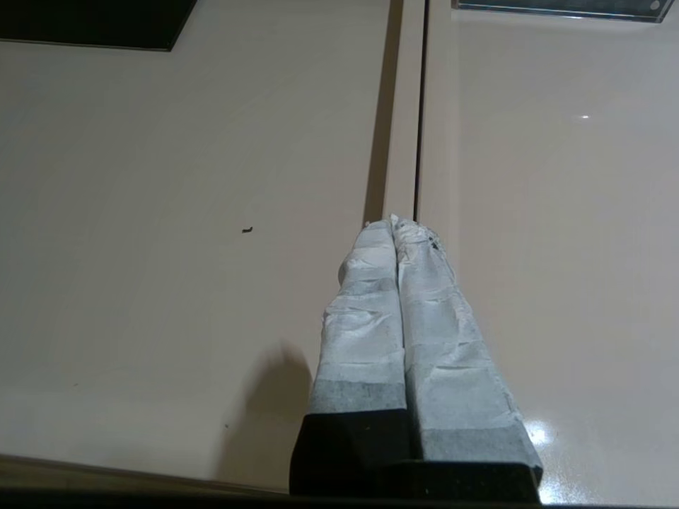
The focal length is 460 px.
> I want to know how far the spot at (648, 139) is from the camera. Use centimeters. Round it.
29 centimeters
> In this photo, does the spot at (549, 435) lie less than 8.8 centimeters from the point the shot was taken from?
no
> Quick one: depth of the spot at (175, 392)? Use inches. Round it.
9 inches
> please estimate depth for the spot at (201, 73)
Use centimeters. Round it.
33 centimeters
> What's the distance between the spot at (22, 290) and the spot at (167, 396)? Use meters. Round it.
0.11 meters
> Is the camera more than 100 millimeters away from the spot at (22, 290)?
yes
